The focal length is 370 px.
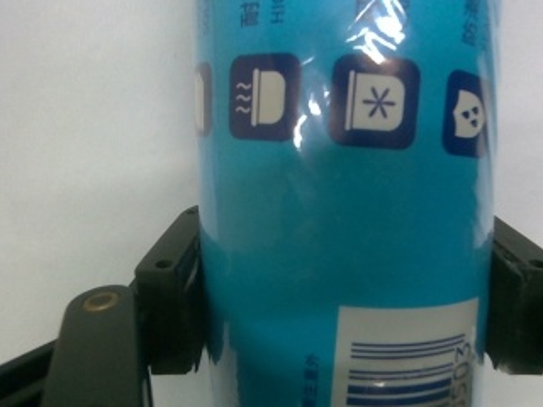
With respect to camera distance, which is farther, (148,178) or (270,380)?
(148,178)

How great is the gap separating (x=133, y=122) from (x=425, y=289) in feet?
0.300

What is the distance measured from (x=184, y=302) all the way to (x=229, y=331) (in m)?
0.011

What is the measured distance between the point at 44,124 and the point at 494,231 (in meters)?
0.121

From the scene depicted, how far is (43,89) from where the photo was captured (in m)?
0.108

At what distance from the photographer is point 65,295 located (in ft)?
0.378

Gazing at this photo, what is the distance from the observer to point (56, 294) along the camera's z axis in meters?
0.115

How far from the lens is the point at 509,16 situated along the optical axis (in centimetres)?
11.1

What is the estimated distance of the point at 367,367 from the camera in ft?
0.192

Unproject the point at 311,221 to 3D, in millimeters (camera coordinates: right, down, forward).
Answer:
(6, 3, 57)

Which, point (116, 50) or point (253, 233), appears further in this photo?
point (116, 50)

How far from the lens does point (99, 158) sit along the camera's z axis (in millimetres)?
111

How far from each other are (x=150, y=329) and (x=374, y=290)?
0.143ft

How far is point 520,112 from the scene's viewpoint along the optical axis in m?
0.115

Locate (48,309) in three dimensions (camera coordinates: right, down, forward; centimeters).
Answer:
(-6.7, 3.2, 11.5)

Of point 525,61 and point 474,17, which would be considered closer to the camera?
point 474,17

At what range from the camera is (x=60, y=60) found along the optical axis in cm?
10.7
